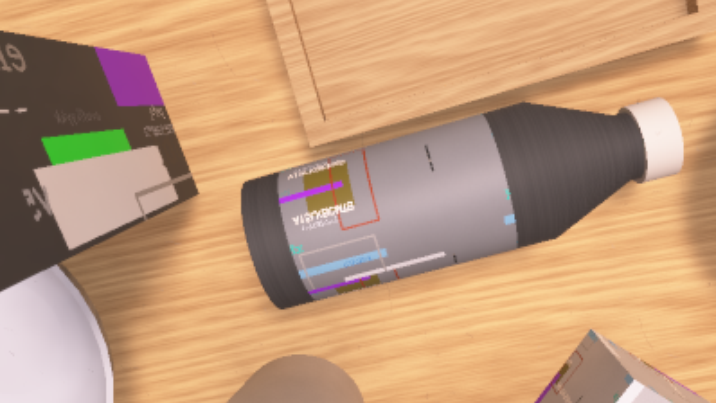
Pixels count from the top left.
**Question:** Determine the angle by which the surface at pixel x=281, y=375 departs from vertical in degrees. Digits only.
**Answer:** 8

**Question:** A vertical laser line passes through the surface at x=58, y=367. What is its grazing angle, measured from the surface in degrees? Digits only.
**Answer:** 87

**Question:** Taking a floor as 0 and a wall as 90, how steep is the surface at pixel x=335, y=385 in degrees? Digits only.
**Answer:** 82

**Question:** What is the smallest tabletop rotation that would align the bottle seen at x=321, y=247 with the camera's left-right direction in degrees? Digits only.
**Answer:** 16

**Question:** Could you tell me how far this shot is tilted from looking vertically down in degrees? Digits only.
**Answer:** 10

